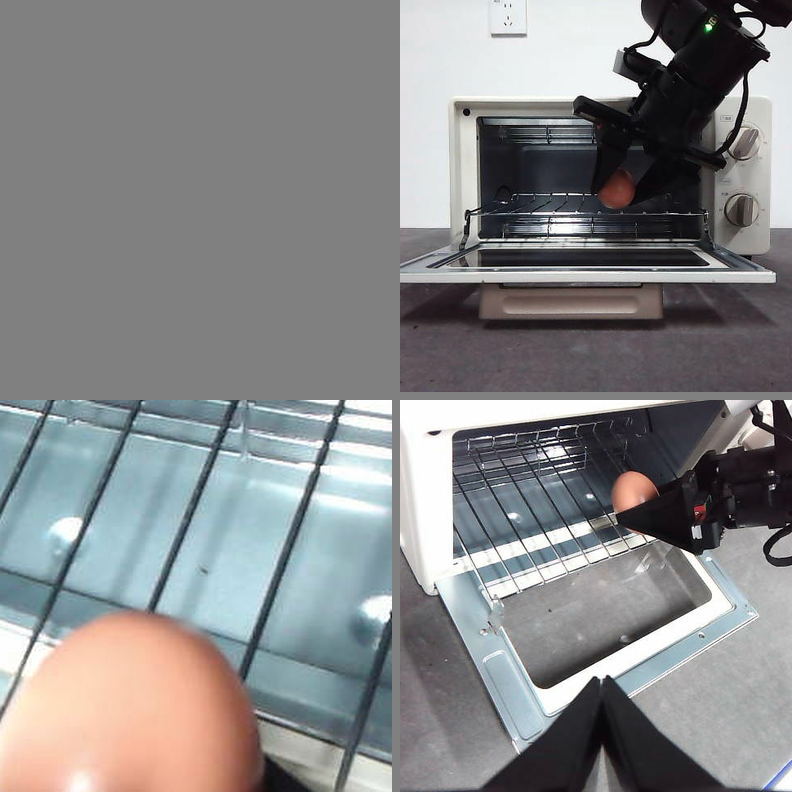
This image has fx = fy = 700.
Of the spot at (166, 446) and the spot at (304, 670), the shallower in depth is the spot at (304, 670).
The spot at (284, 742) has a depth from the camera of 7 inches.
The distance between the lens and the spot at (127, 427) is 8 inches.
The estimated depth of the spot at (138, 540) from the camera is 9 inches.
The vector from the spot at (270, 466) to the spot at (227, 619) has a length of 2 inches.
